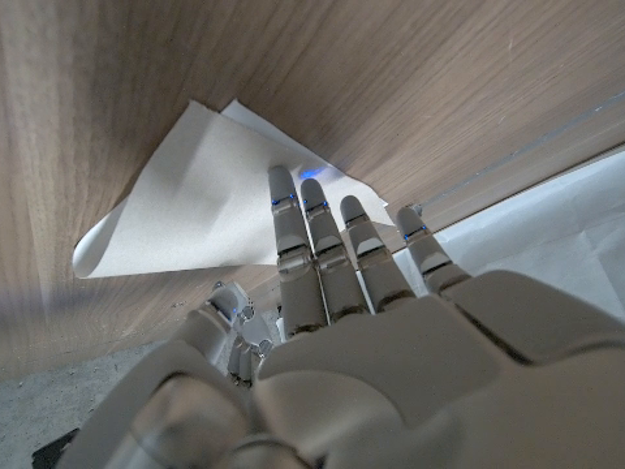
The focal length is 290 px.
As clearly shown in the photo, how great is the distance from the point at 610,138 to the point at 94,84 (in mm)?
518

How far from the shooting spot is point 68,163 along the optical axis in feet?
0.382

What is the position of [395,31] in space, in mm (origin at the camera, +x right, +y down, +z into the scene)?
(31, -71, 114)

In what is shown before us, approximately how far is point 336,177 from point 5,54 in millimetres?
169

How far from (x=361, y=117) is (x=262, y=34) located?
74 mm

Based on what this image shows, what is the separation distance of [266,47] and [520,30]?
0.387 ft

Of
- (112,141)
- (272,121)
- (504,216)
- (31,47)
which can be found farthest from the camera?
(504,216)

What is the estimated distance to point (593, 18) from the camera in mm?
147

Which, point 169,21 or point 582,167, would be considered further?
point 582,167

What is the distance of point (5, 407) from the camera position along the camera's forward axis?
1.927 feet

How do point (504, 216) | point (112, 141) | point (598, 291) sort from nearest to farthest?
point (112, 141), point (598, 291), point (504, 216)

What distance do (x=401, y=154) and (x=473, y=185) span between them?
0.636 ft

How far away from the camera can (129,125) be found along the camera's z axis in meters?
0.110

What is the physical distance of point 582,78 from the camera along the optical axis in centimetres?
20.1

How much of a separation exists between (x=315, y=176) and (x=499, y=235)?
1.545ft

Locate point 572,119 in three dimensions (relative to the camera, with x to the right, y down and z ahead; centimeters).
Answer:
(22.5, -9.2, 26.5)

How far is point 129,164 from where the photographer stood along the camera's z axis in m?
0.129

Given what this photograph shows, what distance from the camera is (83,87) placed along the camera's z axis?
0.091 metres

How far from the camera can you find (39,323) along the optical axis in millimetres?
302

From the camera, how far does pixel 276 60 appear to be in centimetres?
10.7

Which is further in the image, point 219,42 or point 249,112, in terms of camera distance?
point 249,112

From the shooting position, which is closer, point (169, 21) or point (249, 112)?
point (169, 21)

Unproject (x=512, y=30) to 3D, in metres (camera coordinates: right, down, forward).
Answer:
(0.089, -0.083, 0.135)
